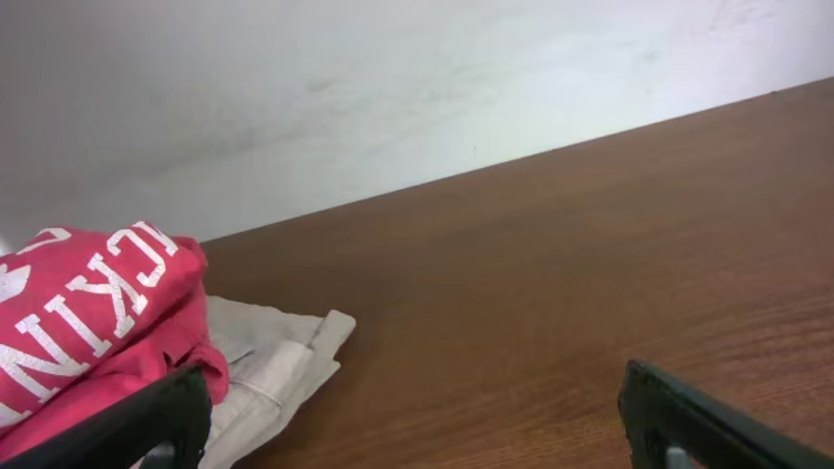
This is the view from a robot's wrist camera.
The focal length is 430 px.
**Question:** Is the red T-shirt seen at (x=90, y=319) to the gripper's left or to its right?
A: right
B: left
**Answer:** B

**Question:** How far must the end effector move forward until its tips are level with the red T-shirt seen at (x=90, y=319)?
A: 7.6 in
B: 3.6 in
**Answer:** B

